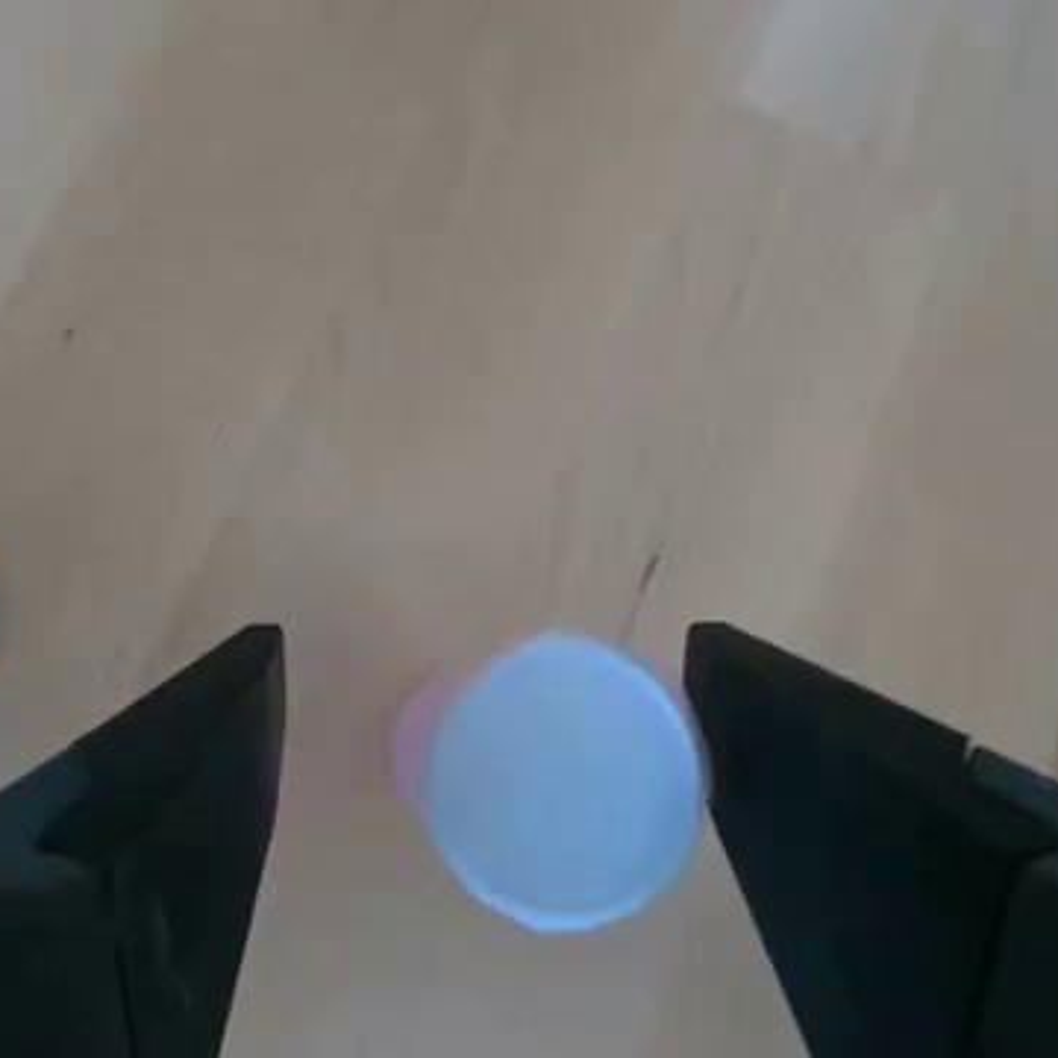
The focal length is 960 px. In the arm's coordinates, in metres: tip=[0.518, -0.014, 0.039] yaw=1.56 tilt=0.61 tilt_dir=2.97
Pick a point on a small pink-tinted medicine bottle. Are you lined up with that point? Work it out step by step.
Small pink-tinted medicine bottle: pixel (551, 771)
Going straight down, the gripper lands at: (486, 679)
Gap right in the image: about 0.001 m
Gap up in the image: about -0.010 m
Image right, in the arm's axes = (cos(yaw), sin(yaw)) = (cos(1.56), sin(1.56)) = (0.011, 1.000)
Image up, in the arm's axes = (-sin(yaw), cos(yaw)) = (-1.000, 0.011)
Move = gap right * image right + gap up * image up = 0.001 * (0.011, 1.000) + (-0.010) * (-1.000, 0.011) = (0.010, 0.001) m
New position = tip + move = (0.518, -0.014) + (0.010, 0.001) = (0.528, -0.013) m
Distance to move = sqrt(0.010^2 + 0.001^2) = 0.010 m
Lined up (within 0.02 m)? 0.010 < 0.02, so yes
